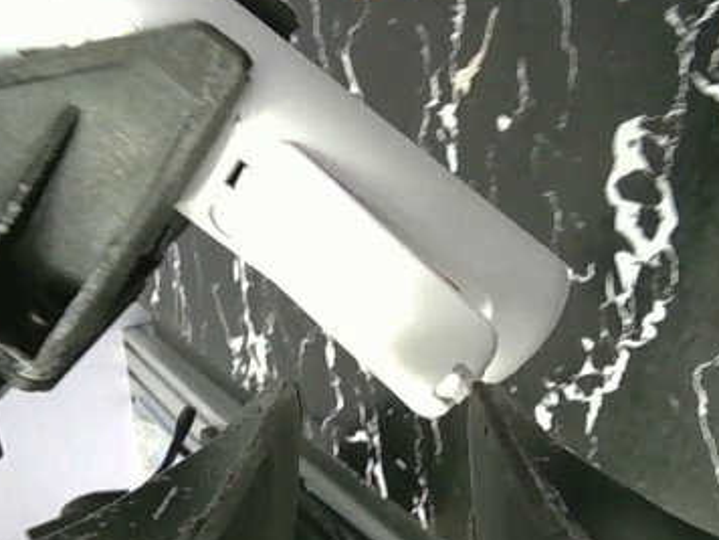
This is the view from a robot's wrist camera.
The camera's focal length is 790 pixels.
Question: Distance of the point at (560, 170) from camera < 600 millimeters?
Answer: yes

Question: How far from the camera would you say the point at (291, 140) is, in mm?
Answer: 156 millimeters

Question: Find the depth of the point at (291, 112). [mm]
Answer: 155 millimeters

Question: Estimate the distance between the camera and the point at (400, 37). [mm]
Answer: 324 millimeters

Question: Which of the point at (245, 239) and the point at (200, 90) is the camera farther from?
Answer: the point at (245, 239)

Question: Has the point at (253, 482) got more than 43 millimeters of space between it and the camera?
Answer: yes

